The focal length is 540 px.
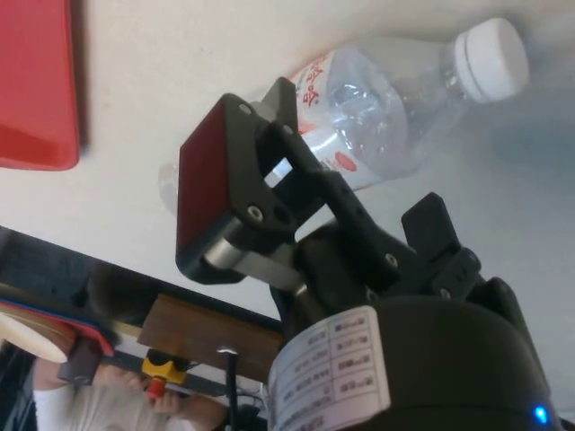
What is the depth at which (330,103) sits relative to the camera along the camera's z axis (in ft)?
0.819

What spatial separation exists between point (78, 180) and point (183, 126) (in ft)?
0.524

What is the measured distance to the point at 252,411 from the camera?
1.657 m

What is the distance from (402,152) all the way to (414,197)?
0.136 metres

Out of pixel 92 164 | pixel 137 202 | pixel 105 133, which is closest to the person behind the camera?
pixel 105 133

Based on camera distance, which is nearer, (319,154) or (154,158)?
(319,154)

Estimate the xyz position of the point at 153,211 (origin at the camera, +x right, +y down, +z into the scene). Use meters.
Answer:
(-0.125, -0.013, 0.503)

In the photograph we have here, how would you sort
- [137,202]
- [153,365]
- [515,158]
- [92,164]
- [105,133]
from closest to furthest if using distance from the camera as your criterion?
[515,158], [105,133], [92,164], [137,202], [153,365]

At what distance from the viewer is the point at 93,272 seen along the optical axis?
1.739 meters

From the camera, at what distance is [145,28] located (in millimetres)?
302

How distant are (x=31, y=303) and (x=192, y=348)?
1.203ft

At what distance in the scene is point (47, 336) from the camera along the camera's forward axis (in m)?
1.198

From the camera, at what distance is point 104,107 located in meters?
0.377

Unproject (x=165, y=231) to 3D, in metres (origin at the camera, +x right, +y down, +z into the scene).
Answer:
(-0.121, 0.006, 0.537)

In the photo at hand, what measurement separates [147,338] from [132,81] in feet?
2.898

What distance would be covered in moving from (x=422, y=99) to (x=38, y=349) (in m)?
1.289

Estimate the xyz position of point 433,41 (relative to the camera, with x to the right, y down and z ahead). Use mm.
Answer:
(69, -88, 264)

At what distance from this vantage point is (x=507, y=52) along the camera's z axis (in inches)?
8.52

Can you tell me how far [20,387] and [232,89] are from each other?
4.557m

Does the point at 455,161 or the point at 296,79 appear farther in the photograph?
the point at 455,161

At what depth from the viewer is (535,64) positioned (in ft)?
0.860

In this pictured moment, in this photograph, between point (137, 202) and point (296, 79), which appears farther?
point (137, 202)

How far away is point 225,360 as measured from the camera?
1129 millimetres
